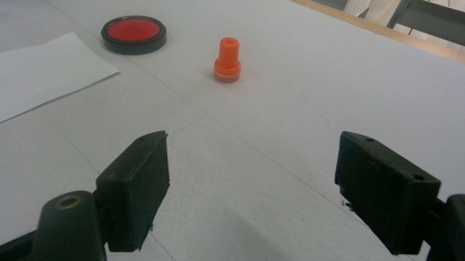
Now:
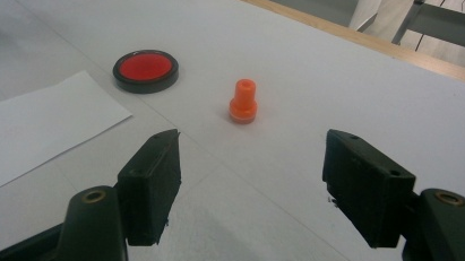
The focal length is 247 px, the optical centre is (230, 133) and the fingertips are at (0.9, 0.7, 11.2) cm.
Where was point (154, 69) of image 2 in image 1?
[142, 32]
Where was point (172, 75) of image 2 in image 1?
[160, 38]
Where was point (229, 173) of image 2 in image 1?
[211, 122]
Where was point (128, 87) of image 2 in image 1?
[116, 48]
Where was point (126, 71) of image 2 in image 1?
[114, 33]
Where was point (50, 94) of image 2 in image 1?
[38, 51]
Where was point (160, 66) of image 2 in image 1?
[148, 30]
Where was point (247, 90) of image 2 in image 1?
[230, 48]
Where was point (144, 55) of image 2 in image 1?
[132, 20]
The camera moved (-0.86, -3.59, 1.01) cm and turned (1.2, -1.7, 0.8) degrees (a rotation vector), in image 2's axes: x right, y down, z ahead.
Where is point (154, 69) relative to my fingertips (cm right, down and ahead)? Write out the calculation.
Match in image 1: (142, 32)
Lens distortion: small
Corrected for the turn = (142, 32) rotated by (-1.2, 1.7, -0.8) degrees = (150, 40)
Shift in y = 40 − 69 = -29 px
Pixels from centre = 40 − 133 = -93 px
Depth = (focal length × move down − pixels from centre × move ahead) / shift = (247 × (-3.59) − (-93) × 1.01) / (-29) = (-886.73 − (-93.93)) / (-29) = -792.8 / (-29) = 27.3 cm
Right of the camera = (x − centre x) × depth / focal length = (154 − 230) × 27.3 / 247 = -8.4 cm
Down from the camera = (y − centre y) × depth / focal length = (69 − 133) × 27.3 / 247 = -7.1 cm
From the fingertips = (right, down, depth) − fingertips = (-8.4, -7.1, 27.3) − (0.9, 0.7, 11.2) = (-9.3, -7.8, 16.1) cm
Between the fingers? no
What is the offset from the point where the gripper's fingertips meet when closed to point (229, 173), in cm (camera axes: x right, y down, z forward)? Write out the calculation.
Match in image 1: (211, 122)
Lens distortion: small
Corrected for the turn = (211, 122) rotated by (-1.2, 1.7, -0.8) degrees = (218, 127)
Shift in y = 127 − 173 = -46 px
Pixels from centre = 127 − 133 = -6 px
Depth = (focal length × move down − pixels from centre × move ahead) / shift = (247 × (-3.59) − (-6) × 1.01) / (-46) = (-886.73 − (-6.06)) / (-46) = -880.67 / (-46) = 19.1 cm
Right of the camera = (x − centre x) × depth / focal length = (229 − 230) × 19.1 / 247 = -0.1 cm
Down from the camera = (y − centre y) × depth / focal length = (173 − 133) × 19.1 / 247 = 3.1 cm
From the fingertips = (right, down, depth) − fingertips = (-0.1, 3.1, 19.1) − (0.9, 0.7, 11.2) = (-1.0, 2.4, 7.9) cm
Between the fingers? no
